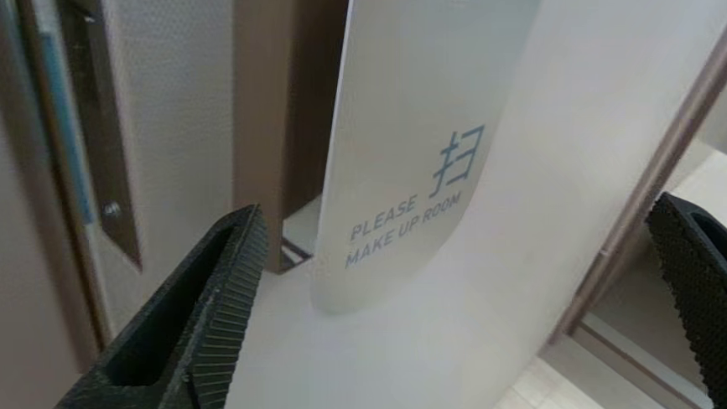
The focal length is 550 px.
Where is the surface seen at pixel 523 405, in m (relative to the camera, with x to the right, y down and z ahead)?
(0.317, 0.397, 1.031)

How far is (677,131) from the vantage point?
903 mm

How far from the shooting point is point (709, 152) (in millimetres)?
1127

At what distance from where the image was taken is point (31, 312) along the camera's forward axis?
0.717 ft

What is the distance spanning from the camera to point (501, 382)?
3.105ft

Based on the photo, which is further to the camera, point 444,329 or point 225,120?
point 444,329

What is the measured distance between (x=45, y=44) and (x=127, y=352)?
10.3 cm

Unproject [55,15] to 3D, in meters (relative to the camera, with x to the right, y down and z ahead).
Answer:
(-0.079, -0.048, 0.151)

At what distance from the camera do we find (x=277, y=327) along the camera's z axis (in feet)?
0.968

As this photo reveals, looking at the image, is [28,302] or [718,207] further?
[718,207]

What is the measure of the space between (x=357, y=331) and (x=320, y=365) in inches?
1.32

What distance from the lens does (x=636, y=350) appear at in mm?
1089

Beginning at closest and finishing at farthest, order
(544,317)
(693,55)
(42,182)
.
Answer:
(42,182), (693,55), (544,317)

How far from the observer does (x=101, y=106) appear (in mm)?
165

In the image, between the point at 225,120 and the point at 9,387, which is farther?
the point at 9,387

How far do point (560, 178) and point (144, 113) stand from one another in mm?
454

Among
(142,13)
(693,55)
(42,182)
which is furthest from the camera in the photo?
(693,55)

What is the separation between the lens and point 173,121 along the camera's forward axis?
17.5 centimetres

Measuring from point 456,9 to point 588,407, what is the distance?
108.0 centimetres

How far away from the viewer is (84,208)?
0.646 ft

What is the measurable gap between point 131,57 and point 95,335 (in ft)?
0.457

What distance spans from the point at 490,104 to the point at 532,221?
36.5 cm

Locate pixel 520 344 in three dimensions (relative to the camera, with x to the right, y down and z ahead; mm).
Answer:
(267, 238, 894)
